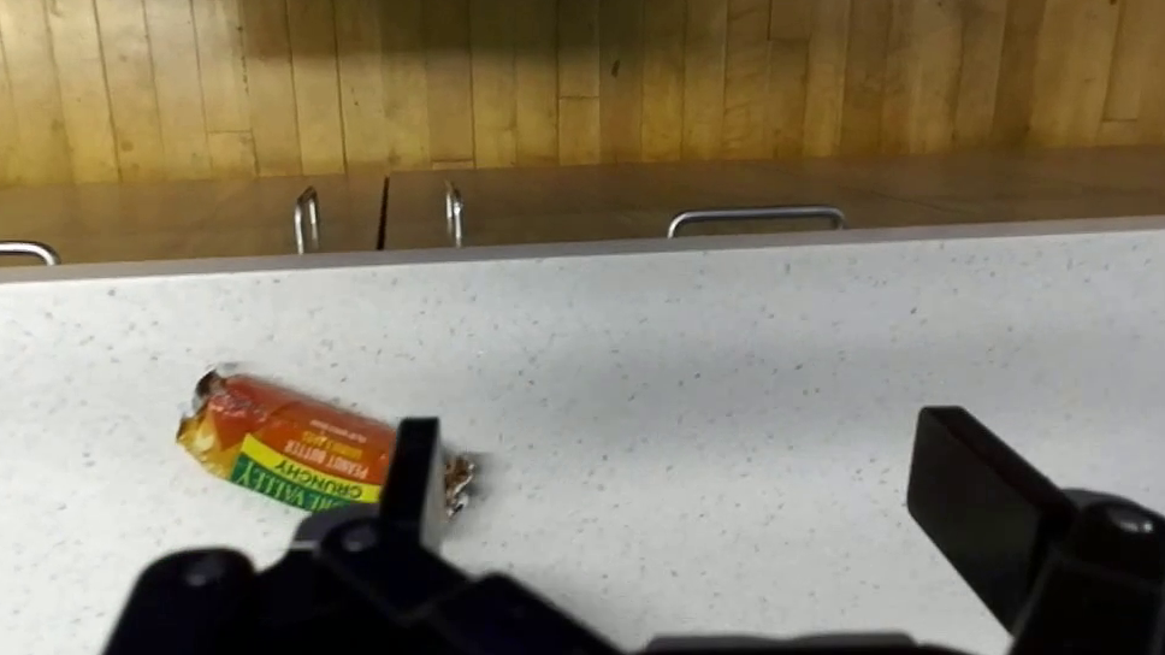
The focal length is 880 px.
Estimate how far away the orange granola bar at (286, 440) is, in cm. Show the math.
Real size ≈ 4.2 cm
Opposite edges: (267, 495), (302, 397)
Size in the image = √((302 - 267)² + (495 - 397)²) = 104 px
Distance = focal length × real size / size in the image = 880 × 4.2 / 104 = 35.5 cm
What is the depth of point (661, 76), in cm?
120.9
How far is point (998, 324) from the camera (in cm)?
40.5
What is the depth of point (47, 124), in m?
1.135
